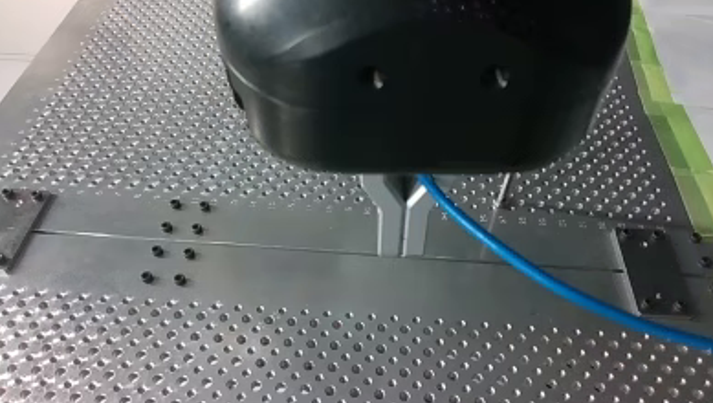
Please report the distance between the lens and the surface at (548, 396).
Its depth is about 0.446m.

Farther one, the surface at (457, 242) or the surface at (193, 372)?
The more distant is the surface at (457, 242).

How far back from the lens is the surface at (270, 248)?
About 0.542m.

Which is farther from the spot the photo was taken from, the surface at (220, 92) or the surface at (351, 365)?
Probably the surface at (220, 92).

the camera and the surface at (517, 315) less than 0.63m apart? Write 1 for yes and 0 for no.
1

In the actual world, the surface at (270, 248) is how far from the surface at (193, 372)?
Roughly 0.137m.

